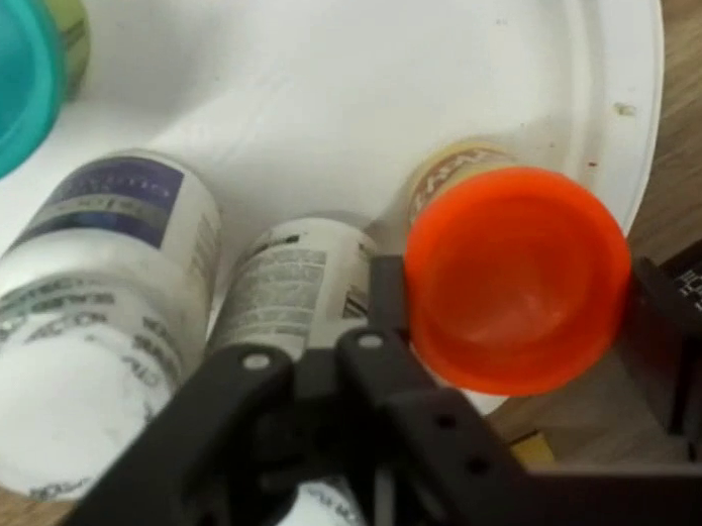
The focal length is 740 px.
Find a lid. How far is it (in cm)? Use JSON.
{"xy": [516, 282], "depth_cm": 16.0}
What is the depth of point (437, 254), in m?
0.157
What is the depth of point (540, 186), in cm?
15.5
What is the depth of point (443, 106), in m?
0.205
